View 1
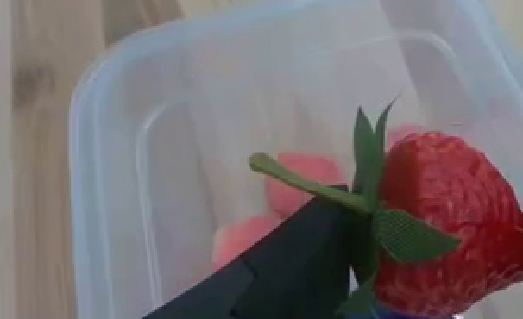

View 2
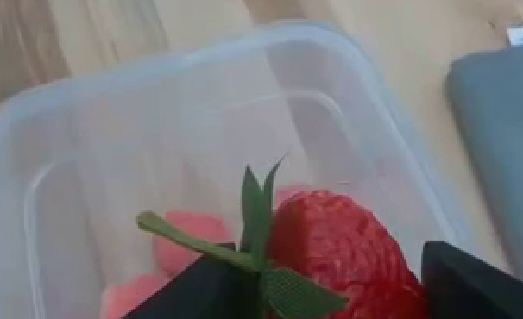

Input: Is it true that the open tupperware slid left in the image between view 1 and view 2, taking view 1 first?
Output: yes
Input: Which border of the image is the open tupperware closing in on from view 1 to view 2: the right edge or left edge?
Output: left edge
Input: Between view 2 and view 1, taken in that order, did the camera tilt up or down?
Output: down
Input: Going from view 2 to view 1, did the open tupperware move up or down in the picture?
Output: up
